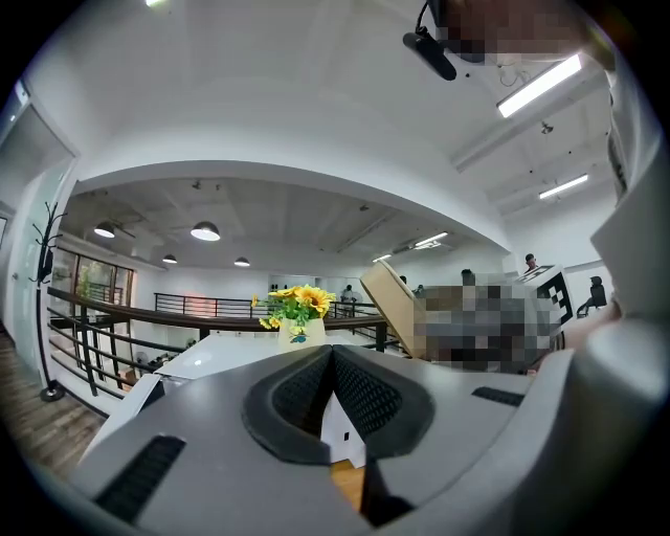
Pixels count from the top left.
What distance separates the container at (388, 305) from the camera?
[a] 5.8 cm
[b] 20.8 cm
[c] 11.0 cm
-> [b] 20.8 cm
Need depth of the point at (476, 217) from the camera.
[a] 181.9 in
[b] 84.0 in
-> [b] 84.0 in
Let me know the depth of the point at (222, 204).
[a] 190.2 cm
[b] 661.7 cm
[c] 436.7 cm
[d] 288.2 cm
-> [d] 288.2 cm
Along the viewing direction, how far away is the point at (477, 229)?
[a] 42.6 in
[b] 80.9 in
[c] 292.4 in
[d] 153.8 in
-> [b] 80.9 in
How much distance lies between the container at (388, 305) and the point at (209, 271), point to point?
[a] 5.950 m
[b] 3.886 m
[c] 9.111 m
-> [a] 5.950 m
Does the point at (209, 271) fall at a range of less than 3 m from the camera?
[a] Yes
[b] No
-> [b] No
